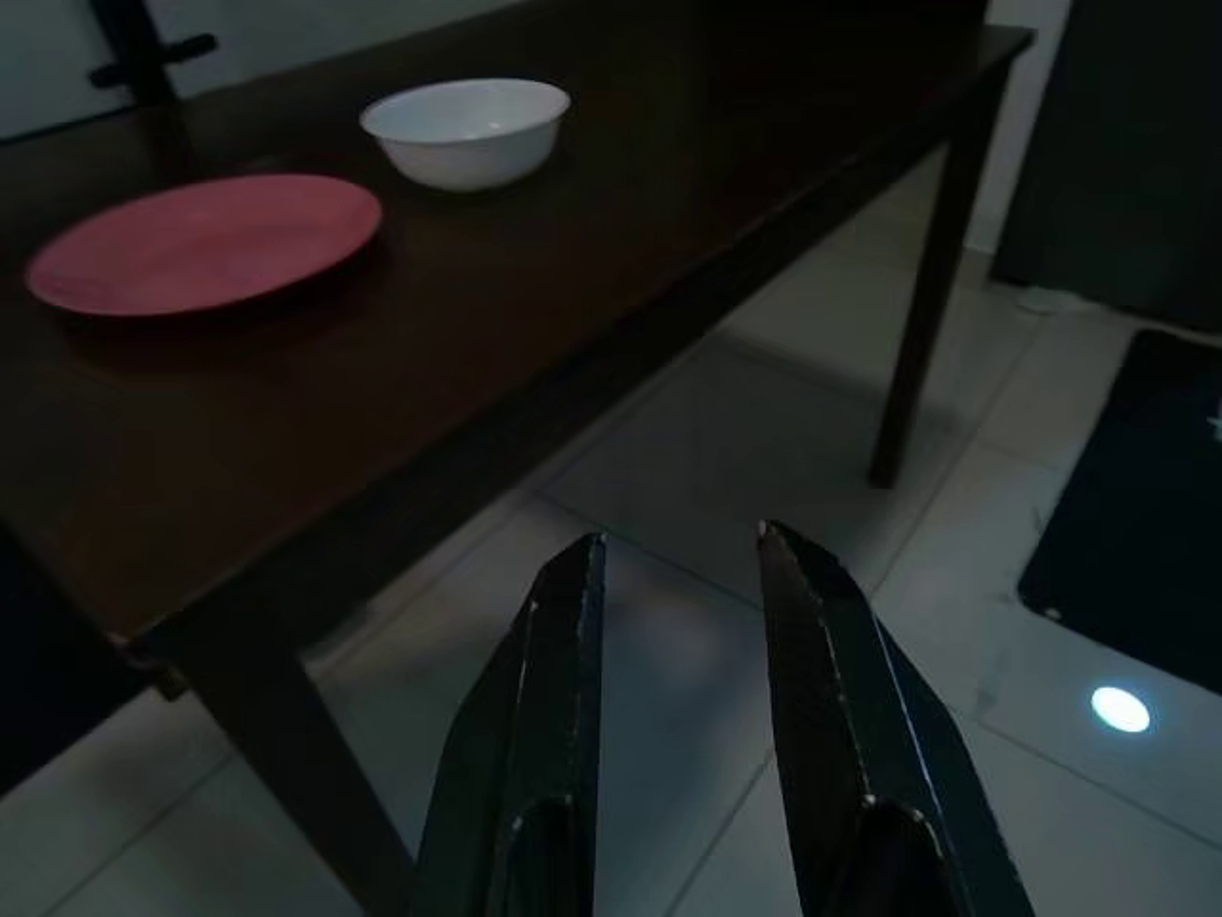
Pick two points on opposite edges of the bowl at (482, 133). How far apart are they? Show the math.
Physical size ≈ 11.8 cm
Endpoints: (380, 143), (557, 127)
Size in pixels = √((557 − 380)² + (143 − 127)²) = 178 px
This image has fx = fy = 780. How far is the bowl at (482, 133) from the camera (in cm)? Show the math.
Distance from the camera = focal length × physical size ÷ size in pixels = 780 × 11.8 ÷ 178 = 51.7 cm
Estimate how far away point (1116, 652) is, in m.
1.003
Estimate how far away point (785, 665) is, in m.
0.085
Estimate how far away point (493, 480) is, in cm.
37.5
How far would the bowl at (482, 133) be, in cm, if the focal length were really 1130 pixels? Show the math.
Distance from the camera = focal length × physical size ÷ size in pixels = 1130 × 11.8 ÷ 178 = 74.9 cm
